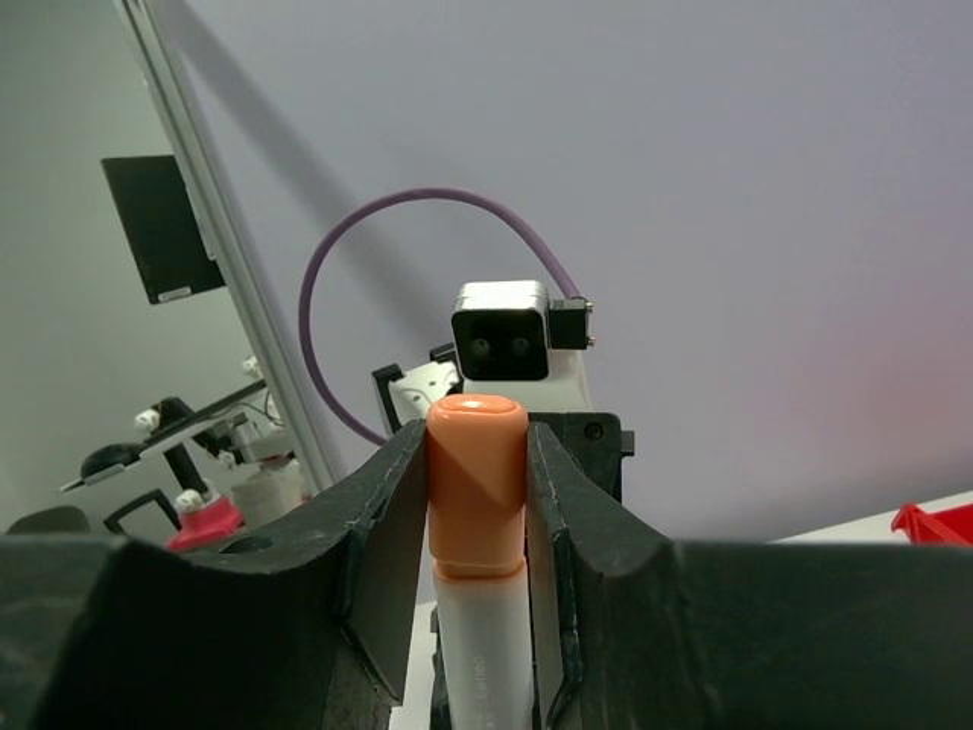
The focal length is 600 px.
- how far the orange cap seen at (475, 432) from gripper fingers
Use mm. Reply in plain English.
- Straight-line range from the fingertips to the orange cap seen at (475, 432): 18 mm.
